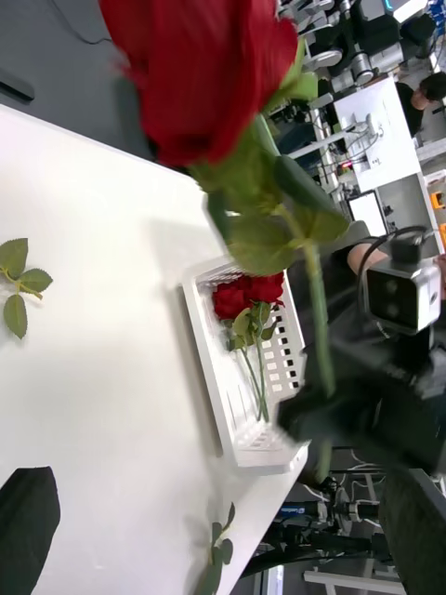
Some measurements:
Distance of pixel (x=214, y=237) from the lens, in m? Depth: 0.789 metres.
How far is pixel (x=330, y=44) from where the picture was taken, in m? Depth: 1.696 metres.
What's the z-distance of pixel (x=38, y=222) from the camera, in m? Estimated at 0.425 metres.
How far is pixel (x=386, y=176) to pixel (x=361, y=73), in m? They're about 0.877 metres apart.
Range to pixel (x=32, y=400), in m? 0.368 metres, roughly.
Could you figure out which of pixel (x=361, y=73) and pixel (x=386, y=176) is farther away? Pixel (x=386, y=176) lies farther out.
